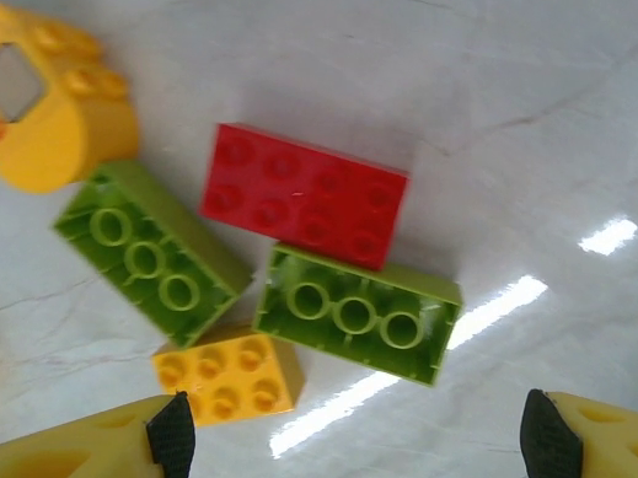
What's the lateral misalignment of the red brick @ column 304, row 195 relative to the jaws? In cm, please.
1.6 centimetres left.

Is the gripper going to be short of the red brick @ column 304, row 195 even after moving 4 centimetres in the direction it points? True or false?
True

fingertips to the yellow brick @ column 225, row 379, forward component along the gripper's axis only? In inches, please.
Roughly 2.6 inches.

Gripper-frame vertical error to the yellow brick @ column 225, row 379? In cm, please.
5.0 centimetres down.

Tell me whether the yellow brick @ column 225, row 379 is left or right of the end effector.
Left!

